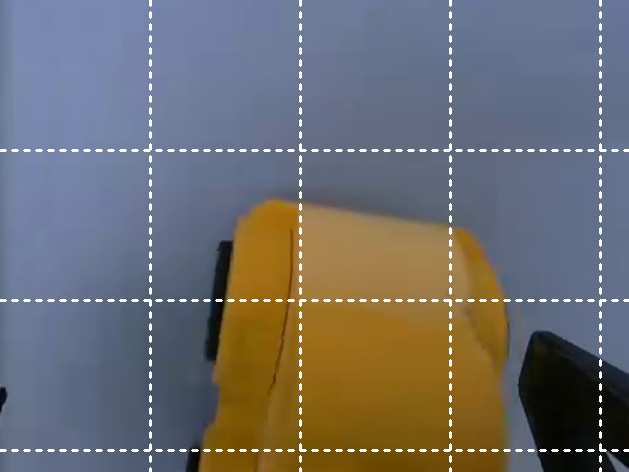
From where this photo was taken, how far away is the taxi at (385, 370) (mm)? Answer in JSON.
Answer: {"value_mm": 82}
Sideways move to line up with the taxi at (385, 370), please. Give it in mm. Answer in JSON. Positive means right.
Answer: {"right_mm": 19}
